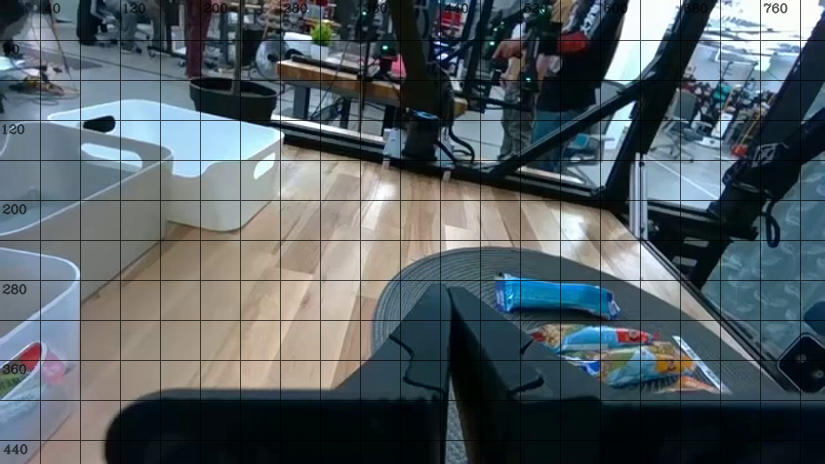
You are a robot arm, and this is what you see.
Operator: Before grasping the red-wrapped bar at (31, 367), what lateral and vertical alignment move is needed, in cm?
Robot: 18.9 centimetres left, then 6.8 centimetres down
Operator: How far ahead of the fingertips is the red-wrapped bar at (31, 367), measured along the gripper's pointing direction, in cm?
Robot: about 6.3 centimetres
